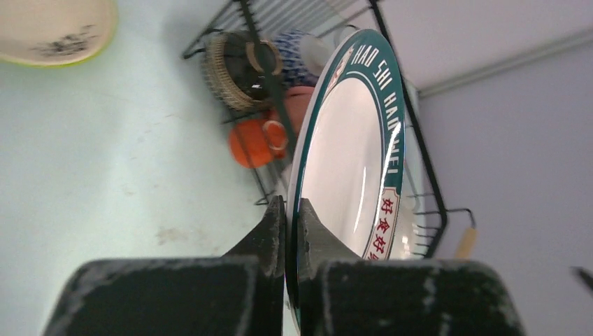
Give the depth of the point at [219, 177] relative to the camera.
40.3 cm from the camera.

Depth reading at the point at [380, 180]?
Its depth is about 26.8 cm.

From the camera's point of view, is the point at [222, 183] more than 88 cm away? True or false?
False.

